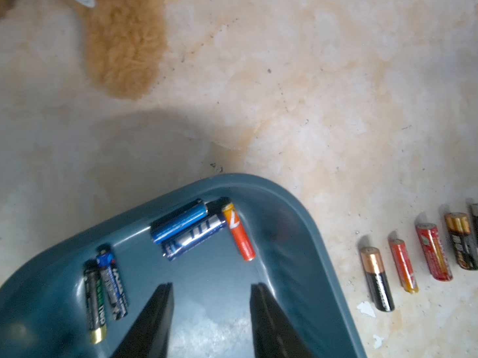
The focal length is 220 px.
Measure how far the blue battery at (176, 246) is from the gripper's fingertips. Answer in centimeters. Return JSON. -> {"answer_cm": 6.1}
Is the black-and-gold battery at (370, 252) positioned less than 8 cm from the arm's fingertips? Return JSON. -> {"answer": false}
